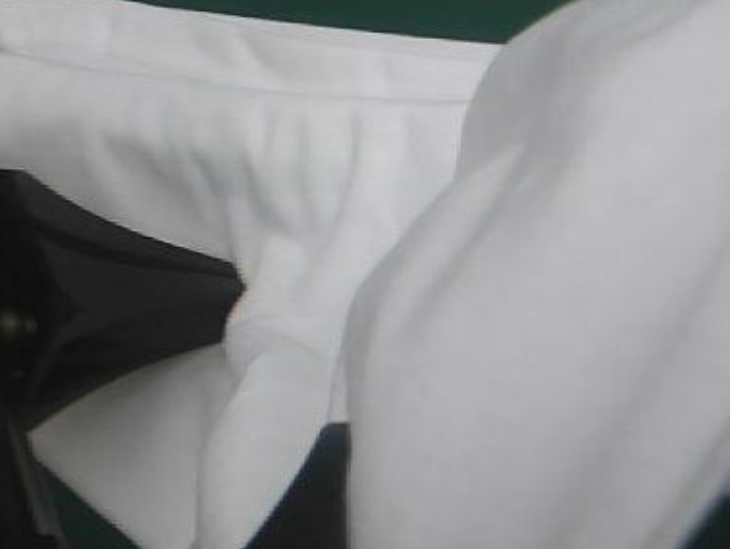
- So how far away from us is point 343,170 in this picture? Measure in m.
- Approx. 0.273 metres.
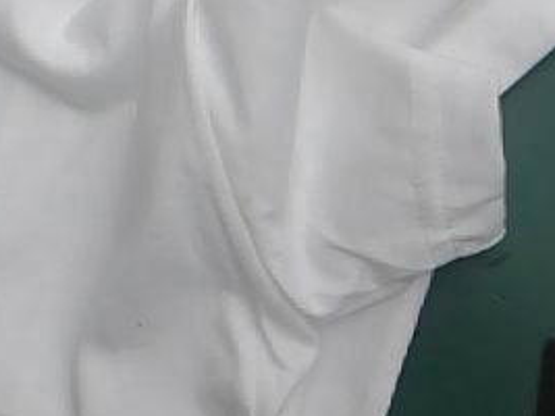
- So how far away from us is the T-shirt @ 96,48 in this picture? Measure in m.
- Approx. 0.308 metres.
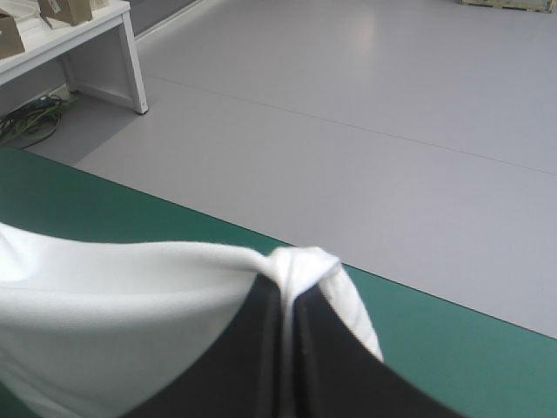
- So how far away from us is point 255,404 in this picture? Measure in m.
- Approx. 0.061 metres.
